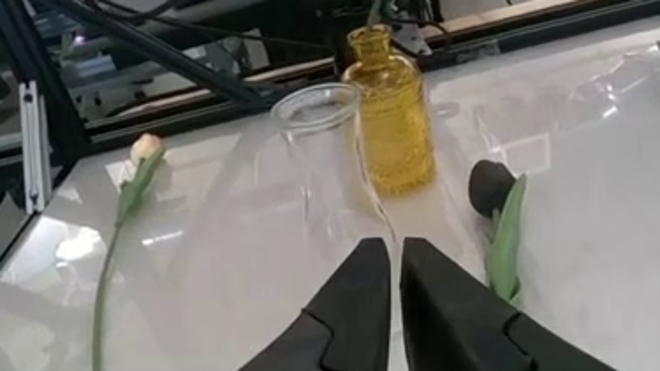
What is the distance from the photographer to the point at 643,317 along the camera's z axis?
12.05 inches

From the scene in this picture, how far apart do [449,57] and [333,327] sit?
2.095 ft

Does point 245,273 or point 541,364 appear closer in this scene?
point 541,364

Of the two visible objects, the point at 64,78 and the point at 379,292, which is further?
the point at 64,78

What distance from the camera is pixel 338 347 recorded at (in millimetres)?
64

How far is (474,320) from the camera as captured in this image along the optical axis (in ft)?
0.23

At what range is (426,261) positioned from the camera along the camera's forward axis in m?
0.09

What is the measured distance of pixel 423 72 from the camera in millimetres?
666

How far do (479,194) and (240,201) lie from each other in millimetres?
222

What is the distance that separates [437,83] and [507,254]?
1.092 ft

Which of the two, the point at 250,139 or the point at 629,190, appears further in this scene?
the point at 250,139

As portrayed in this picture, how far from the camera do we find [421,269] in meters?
0.09

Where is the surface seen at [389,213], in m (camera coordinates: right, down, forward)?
(0.047, 0.022, 0.445)

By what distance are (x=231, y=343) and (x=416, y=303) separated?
0.30m

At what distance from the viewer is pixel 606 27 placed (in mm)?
652

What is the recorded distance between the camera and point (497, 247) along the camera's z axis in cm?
34.6

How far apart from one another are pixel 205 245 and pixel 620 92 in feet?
1.32

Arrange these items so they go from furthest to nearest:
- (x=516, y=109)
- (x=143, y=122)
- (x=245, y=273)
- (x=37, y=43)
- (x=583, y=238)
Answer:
1. (x=143, y=122)
2. (x=37, y=43)
3. (x=516, y=109)
4. (x=245, y=273)
5. (x=583, y=238)

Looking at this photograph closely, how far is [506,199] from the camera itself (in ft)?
1.25

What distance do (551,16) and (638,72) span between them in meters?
0.18

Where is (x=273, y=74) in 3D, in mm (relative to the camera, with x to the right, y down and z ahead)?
(-76, -151, 766)

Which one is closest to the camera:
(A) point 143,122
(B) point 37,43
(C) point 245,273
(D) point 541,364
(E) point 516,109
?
(D) point 541,364

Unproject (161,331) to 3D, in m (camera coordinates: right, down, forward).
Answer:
(-0.115, 0.099, 0.390)
